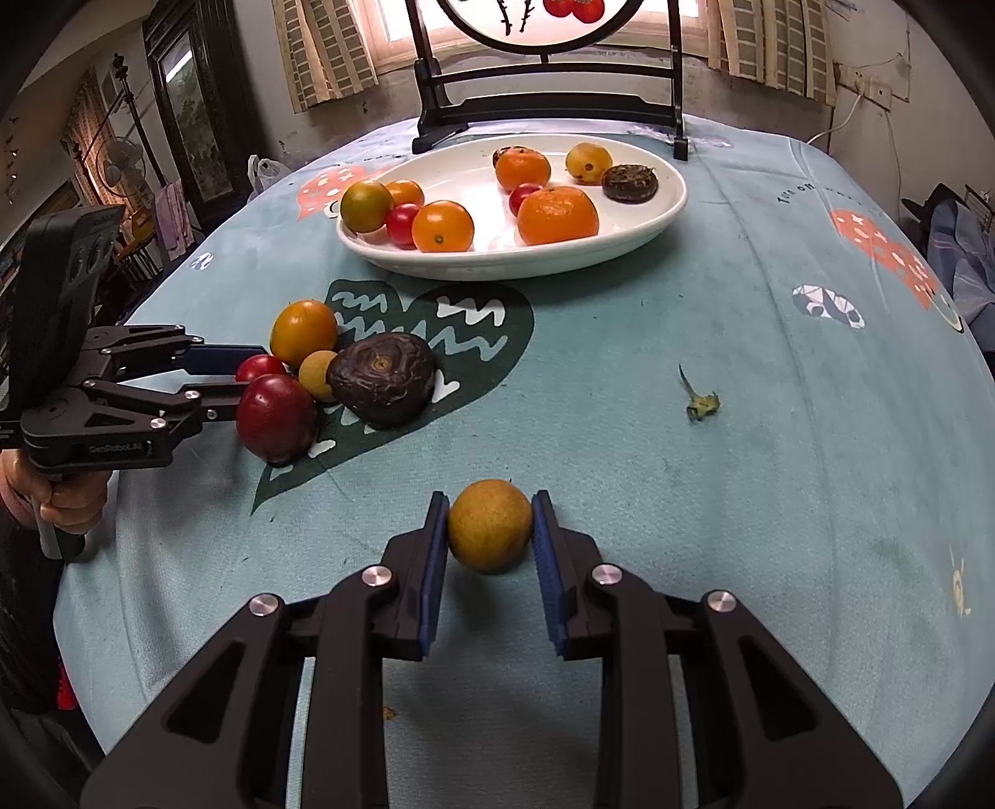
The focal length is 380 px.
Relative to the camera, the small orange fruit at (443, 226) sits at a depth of 0.20 metres.
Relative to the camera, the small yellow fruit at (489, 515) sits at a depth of 0.11 metres.
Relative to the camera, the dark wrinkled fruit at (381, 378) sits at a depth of 0.16 metres.
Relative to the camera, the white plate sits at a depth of 0.32 metres.
